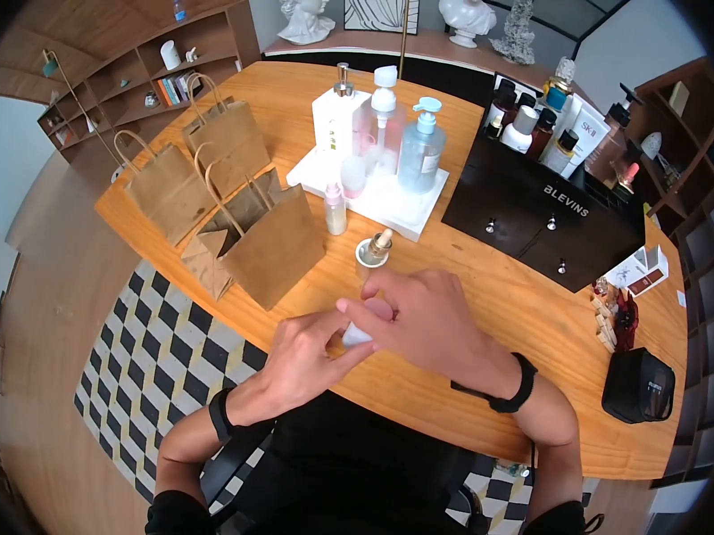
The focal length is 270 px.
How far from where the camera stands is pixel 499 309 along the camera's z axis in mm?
378

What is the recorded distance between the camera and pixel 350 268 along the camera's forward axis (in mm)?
399

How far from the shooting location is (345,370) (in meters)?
0.265

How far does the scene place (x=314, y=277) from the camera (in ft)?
1.297

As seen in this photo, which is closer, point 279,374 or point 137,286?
point 279,374

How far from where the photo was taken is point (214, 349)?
1.040 meters

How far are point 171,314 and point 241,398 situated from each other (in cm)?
115.7

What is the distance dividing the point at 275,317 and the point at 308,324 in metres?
0.134

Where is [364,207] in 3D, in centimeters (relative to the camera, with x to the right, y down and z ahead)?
(1.2, -9.7, 43.6)

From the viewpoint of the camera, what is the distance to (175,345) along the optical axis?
1.042m

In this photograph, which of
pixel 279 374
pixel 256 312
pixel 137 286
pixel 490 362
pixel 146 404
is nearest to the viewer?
pixel 490 362

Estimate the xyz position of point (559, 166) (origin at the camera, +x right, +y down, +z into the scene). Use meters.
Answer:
(0.261, -0.128, 0.261)

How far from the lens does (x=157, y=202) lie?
35.5 centimetres

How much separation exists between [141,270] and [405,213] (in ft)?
5.003

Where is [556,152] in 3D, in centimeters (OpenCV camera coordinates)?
(25.4, -14.5, 25.5)

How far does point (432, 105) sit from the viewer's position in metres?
0.317

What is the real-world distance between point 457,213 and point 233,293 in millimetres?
422

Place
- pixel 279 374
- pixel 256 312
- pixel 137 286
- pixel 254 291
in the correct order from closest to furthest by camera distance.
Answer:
pixel 279 374
pixel 254 291
pixel 256 312
pixel 137 286

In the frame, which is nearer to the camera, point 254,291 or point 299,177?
point 254,291

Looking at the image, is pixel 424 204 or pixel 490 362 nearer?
pixel 490 362

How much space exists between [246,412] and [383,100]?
443mm

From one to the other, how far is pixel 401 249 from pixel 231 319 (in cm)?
28.3

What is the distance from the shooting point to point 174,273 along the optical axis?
0.400 meters
